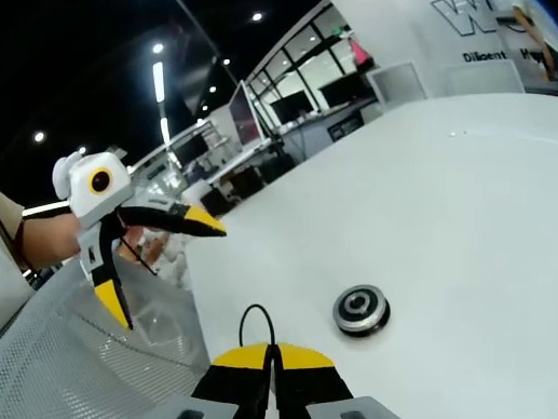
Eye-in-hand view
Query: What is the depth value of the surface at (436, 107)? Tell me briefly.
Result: Estimated at 65.4 cm.
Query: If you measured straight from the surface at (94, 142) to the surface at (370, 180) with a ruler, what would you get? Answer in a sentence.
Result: That's roughly 397.2 cm.
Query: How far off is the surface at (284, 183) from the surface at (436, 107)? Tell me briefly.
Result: Estimated: 66.9 cm.
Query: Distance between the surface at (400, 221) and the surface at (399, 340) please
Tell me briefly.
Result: Approximately 15.1 cm.
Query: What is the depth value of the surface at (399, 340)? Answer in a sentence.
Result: It's about 12.5 cm away.
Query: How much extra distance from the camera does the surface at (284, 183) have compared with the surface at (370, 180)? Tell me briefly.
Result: 24.6 cm behind.
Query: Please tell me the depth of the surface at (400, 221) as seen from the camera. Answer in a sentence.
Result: It's 24.1 cm away.
